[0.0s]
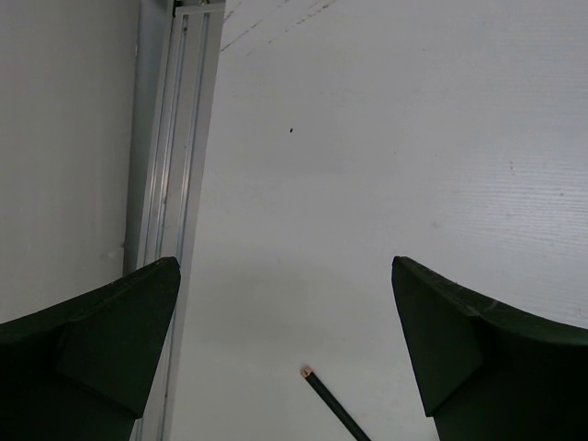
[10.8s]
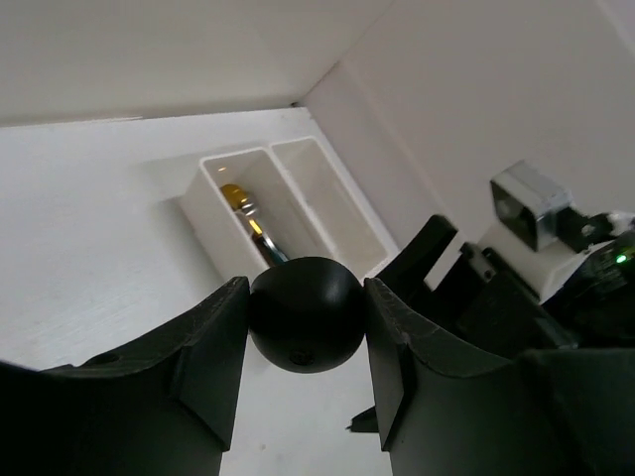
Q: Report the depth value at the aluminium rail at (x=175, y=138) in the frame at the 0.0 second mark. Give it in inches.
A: 16.9
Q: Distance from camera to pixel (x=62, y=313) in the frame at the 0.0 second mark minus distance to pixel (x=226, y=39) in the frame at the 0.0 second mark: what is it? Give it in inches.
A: -12.2
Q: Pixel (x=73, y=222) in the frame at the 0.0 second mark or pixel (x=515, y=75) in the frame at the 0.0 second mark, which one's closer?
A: pixel (x=515, y=75) in the frame at the 0.0 second mark
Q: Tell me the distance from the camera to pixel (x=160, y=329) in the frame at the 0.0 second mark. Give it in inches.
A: 5.1
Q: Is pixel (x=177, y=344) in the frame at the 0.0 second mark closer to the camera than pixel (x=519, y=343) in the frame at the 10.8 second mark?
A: no
